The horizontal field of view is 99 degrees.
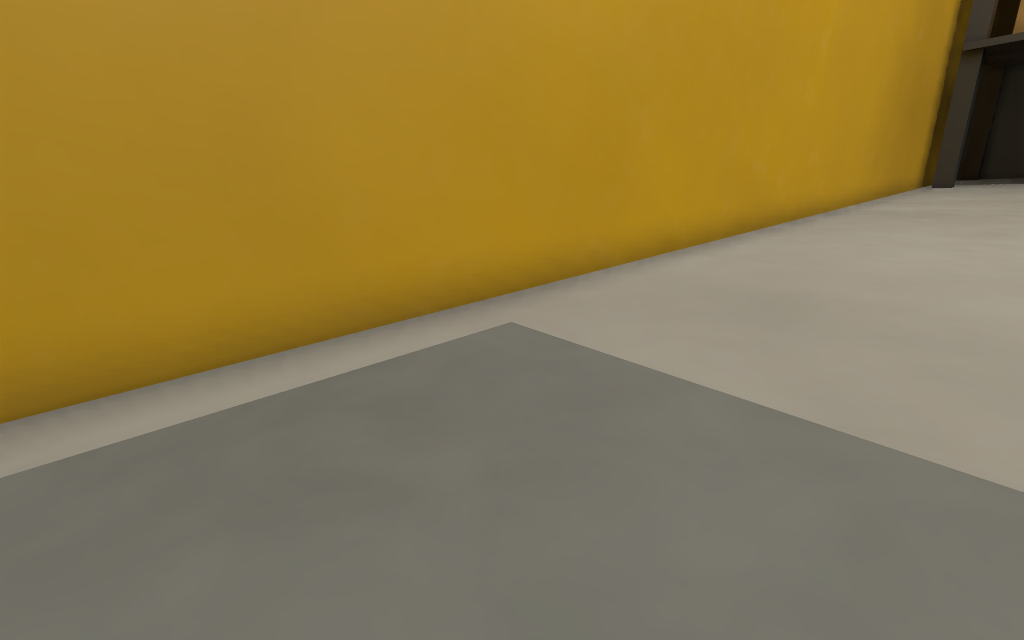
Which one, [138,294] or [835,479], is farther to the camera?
[138,294]

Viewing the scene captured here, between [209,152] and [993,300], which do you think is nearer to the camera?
[209,152]

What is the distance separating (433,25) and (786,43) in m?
0.503

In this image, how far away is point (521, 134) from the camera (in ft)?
1.071

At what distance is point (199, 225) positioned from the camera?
218mm

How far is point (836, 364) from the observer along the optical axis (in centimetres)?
19.5

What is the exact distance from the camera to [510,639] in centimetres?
8.1

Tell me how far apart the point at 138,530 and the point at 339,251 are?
0.176m

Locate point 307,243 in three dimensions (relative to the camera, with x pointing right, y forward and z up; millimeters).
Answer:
(-116, 250, 43)

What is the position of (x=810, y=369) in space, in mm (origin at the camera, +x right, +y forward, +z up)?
(130, 192, -22)

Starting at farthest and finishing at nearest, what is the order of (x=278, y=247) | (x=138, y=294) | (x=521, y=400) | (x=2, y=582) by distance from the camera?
(x=278, y=247)
(x=138, y=294)
(x=521, y=400)
(x=2, y=582)

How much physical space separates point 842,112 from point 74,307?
941 mm

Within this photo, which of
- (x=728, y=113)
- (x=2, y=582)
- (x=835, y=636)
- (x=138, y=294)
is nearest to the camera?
(x=835, y=636)

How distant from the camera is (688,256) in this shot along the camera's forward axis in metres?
0.451

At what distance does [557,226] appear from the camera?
36.8 centimetres

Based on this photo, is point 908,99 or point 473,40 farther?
point 908,99

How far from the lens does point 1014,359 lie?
0.189 m

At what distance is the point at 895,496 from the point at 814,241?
468mm

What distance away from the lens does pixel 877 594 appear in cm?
8.5

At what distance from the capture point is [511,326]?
25.3 centimetres

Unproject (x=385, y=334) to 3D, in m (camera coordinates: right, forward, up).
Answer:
(-0.078, 0.272, -0.009)

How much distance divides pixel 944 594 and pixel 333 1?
0.321 meters

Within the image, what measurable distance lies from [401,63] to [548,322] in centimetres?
17.8
